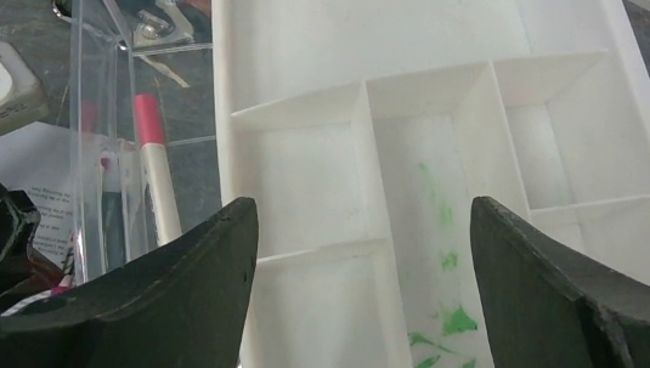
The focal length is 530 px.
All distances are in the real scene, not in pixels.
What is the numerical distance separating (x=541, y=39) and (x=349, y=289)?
0.512ft

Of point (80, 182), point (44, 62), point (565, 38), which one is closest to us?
point (565, 38)

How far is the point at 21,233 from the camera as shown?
292 millimetres

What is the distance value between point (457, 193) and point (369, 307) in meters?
0.066

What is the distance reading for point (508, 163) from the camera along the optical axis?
19.5cm

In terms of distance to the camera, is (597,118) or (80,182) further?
(80,182)

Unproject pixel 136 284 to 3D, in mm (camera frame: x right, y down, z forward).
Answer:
(-30, 16, 88)

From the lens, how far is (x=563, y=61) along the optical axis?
8.28 inches

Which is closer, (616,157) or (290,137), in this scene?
(616,157)

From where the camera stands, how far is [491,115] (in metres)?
0.205

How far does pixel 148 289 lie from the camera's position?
8.6 centimetres

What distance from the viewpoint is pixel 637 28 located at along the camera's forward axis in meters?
0.537

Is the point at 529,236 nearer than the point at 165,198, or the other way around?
the point at 529,236

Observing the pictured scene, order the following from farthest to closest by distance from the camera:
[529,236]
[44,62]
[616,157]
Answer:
[44,62] → [616,157] → [529,236]

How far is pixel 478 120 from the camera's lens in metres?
0.219

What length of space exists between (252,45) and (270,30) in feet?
0.044

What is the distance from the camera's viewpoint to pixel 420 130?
9.73 inches

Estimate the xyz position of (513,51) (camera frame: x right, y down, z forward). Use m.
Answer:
(0.098, -0.069, 0.262)

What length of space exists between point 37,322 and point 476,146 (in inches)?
7.49

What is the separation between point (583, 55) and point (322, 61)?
11.8 centimetres

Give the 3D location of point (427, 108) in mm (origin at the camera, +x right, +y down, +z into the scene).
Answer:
(48, -35, 241)

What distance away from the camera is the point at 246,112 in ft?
0.723

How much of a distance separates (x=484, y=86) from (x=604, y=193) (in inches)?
2.86
